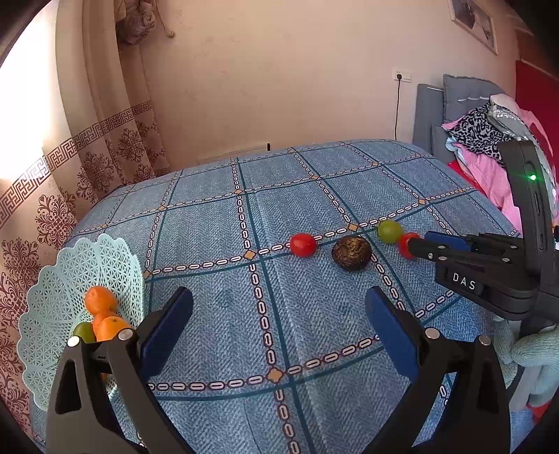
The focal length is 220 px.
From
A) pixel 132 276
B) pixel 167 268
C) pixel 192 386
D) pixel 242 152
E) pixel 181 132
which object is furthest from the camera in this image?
pixel 242 152

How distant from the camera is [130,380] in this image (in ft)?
0.14

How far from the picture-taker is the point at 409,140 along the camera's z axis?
1318 mm

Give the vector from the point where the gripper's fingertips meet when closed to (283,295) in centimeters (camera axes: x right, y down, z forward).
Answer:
(0.7, 2.8, 6.5)

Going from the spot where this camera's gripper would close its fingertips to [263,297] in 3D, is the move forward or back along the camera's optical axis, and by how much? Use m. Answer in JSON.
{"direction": "forward", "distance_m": 0.065}

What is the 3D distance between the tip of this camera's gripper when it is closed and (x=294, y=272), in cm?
8.6

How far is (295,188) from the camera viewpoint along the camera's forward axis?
0.33 metres

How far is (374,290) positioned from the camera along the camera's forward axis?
10.2 cm

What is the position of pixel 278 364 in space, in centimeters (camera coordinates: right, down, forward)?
(0.1, 10.8, 14.7)

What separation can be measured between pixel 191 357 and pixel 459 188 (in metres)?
0.47

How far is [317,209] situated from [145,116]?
1.05 meters

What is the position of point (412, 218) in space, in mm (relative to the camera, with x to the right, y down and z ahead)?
(183, -15, 248)

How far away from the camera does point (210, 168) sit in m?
0.42

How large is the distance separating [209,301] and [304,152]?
35.6 cm

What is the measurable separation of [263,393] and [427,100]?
1.74 metres

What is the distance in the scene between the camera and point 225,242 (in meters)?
0.25

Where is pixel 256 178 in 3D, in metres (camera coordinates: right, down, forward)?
(-0.034, -0.087, 0.362)

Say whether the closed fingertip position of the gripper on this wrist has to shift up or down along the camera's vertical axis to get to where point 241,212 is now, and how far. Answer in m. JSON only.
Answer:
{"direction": "up", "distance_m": 0.057}

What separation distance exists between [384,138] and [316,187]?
1316 millimetres

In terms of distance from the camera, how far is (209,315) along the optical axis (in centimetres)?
18.2

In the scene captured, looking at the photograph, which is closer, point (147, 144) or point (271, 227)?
point (271, 227)

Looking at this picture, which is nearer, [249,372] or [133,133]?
[249,372]

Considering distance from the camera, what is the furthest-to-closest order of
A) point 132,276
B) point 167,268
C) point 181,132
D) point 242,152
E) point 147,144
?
point 242,152 → point 181,132 → point 147,144 → point 167,268 → point 132,276

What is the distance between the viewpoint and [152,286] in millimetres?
204

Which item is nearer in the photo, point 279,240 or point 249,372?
point 249,372

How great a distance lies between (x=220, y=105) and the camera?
0.98m

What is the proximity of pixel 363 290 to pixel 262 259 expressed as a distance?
0.11 meters
